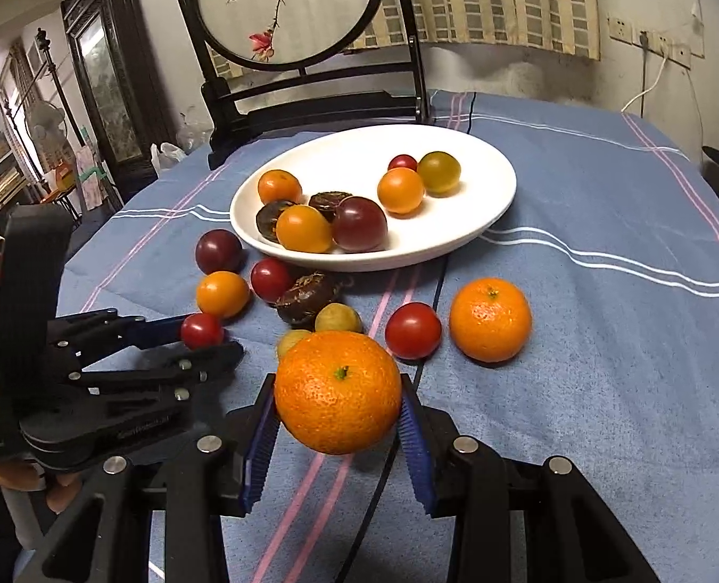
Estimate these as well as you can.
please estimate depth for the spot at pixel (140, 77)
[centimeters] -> 103.6 cm
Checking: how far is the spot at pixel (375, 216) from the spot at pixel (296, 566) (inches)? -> 8.4 in
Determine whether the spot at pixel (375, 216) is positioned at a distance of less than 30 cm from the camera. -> yes
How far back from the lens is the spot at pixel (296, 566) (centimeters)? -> 10.7 cm
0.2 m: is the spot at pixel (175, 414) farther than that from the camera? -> no
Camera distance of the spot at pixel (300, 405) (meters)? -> 0.098 m
